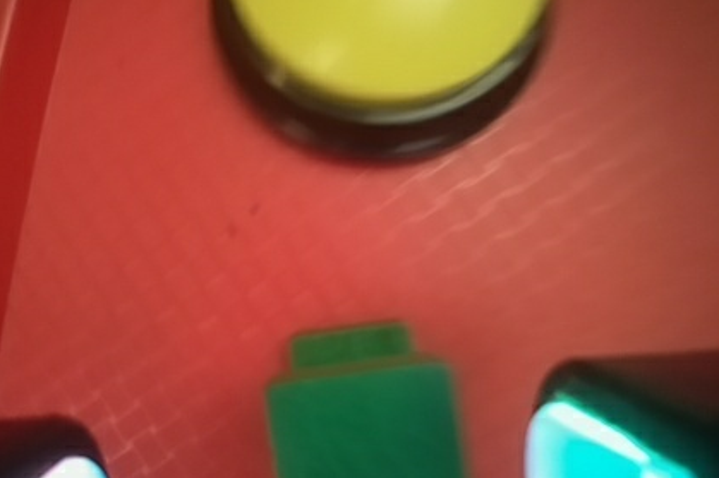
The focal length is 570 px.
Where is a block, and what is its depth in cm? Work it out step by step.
Location: (368, 453)
Edges: (274, 453), (460, 430)
Span in pixels = √((460 - 274)² + (453 - 430)²) = 187 px
Real span ≈ 2.8 cm
Depth = focal length × real span / span in pixels = 570 × 2.8 / 187 = 8.5 cm
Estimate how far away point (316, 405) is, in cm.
8.5
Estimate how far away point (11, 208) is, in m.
0.143
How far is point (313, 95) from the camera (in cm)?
12.4
